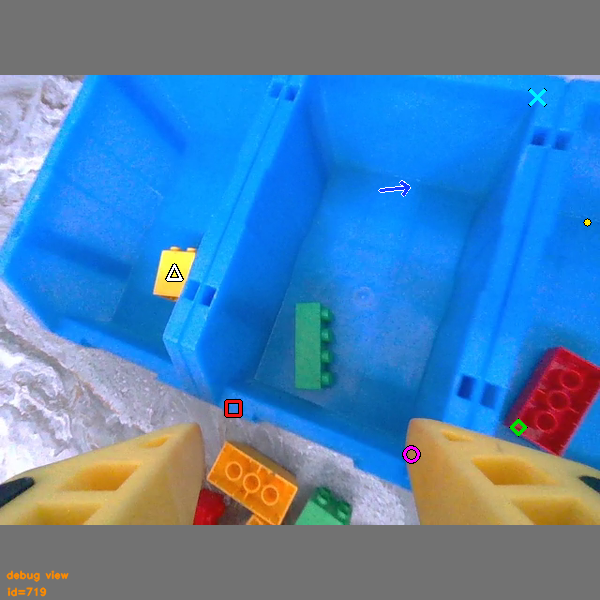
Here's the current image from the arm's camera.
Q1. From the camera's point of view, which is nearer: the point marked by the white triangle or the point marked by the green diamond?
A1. point marked by the green diamond

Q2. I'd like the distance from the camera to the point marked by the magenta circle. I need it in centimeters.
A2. 9.1

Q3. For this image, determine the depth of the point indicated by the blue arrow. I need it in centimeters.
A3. 31.0

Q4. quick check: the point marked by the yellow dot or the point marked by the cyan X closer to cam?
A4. point marked by the cyan X

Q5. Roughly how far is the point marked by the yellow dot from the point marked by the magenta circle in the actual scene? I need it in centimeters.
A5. 28.1

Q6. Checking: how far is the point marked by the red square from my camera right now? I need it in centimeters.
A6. 24.8

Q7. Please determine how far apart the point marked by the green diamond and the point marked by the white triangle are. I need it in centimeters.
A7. 27.9

